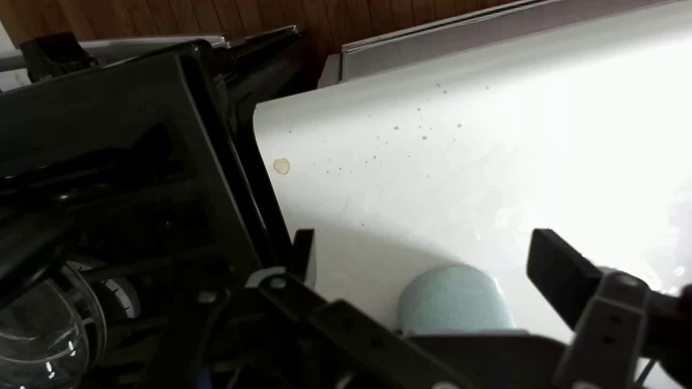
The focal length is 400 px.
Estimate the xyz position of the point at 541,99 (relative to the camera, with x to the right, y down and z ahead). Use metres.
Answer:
(0.131, -0.066, 0.269)

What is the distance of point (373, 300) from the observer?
0.344 metres

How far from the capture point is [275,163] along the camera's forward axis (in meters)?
0.287

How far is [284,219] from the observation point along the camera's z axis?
1.015 ft

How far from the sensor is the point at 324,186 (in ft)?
0.968

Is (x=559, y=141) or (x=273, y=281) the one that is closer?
(x=273, y=281)

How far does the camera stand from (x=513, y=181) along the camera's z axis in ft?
0.970

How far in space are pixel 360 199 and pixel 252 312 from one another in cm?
19.4

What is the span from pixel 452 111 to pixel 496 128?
3.4cm

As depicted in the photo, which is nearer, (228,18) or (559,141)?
(559,141)

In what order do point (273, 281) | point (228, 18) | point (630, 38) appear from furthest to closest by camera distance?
point (228, 18) > point (630, 38) > point (273, 281)

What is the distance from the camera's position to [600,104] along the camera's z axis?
0.271m

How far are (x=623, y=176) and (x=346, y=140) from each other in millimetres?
208

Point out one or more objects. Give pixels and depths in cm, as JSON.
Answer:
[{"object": "brownish stain", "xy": [281, 166], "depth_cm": 28.8}, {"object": "counter", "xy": [378, 194], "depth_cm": 29.9}]

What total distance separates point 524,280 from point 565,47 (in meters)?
0.185

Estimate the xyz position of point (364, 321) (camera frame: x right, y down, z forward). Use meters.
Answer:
(0.004, 0.029, 0.091)

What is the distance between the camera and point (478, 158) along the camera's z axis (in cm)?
28.7

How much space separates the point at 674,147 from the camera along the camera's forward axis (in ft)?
0.938
